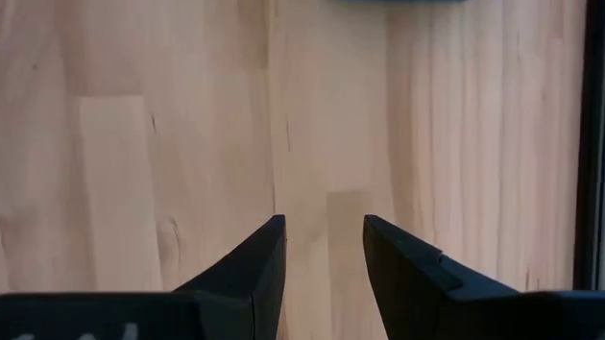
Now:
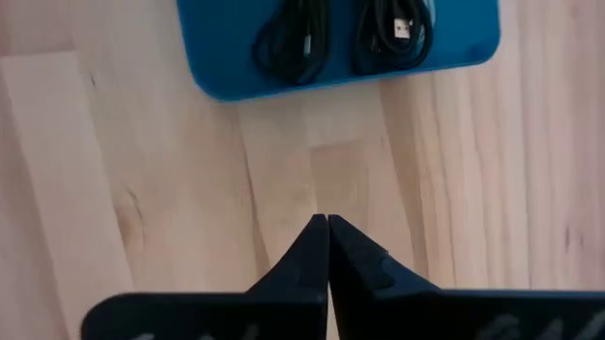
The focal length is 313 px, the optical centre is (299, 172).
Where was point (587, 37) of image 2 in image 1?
[554, 120]
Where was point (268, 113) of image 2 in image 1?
[297, 162]
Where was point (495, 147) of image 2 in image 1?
[476, 204]
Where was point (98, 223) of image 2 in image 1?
[141, 247]
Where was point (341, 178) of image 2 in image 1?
[350, 222]
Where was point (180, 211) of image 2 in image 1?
[212, 241]
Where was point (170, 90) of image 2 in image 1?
[218, 136]
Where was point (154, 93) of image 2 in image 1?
[204, 137]
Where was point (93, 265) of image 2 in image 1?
[131, 284]
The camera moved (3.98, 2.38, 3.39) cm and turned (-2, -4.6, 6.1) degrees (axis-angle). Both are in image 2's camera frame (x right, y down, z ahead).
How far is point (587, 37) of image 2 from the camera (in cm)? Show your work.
Same point in image 1: (554, 120)
Lens distortion: small
Without the rotation = (554, 120) rotated by (2, 4.6, -6.1) degrees = (593, 74)
Shift in y = 74 - 37 = 37 px
Pixels from centre = 74 - 172 = -98 px
Depth = (focal length · move down - pixels from centre · move ahead) / shift = (313 · 2.38 - (-98) · 3.39) / 37 = (744.94 - (-332.22)) / 37 = 1077.16 / 37 = 29.1 cm
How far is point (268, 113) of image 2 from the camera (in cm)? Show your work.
Same point in image 1: (297, 162)
Lens distortion: small
Without the rotation = (297, 162) rotated by (2, 4.6, -6.1) degrees = (321, 150)
Shift in x = 321 - 268 = 53 px
Pixels from centre = 321 - 299 = 22 px
Depth = (focal length · move right - pixels from centre · move ahead) / shift = (313 · 3.98 - 22 · 3.39) / 53 = (1245.74 - 74.58) / 53 = 1171.16 / 53 = 22.1 cm
